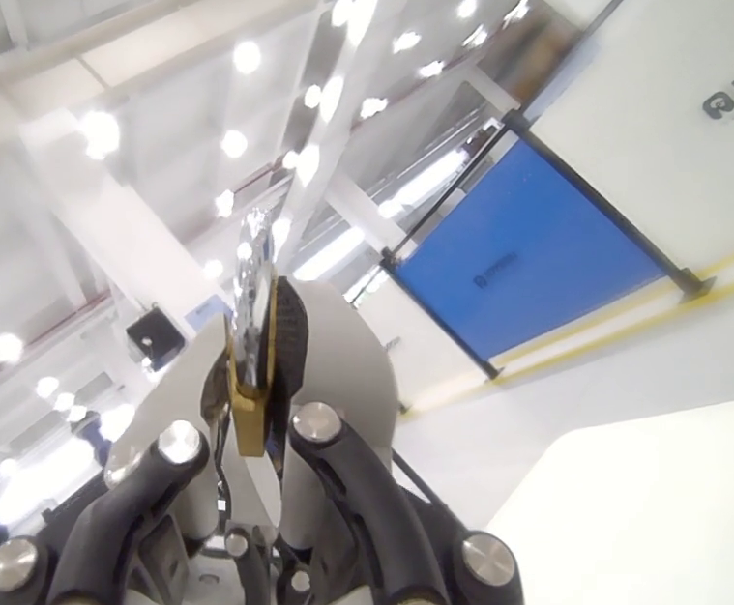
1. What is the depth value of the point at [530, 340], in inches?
Approx. 126.9in
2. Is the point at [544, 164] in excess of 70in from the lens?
Yes
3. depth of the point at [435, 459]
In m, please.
Approx. 3.069m
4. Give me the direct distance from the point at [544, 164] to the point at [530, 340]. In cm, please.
Approx. 119.2cm
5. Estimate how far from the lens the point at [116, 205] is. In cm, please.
Approx. 359.3cm
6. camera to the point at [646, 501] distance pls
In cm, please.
Approx. 48.5cm
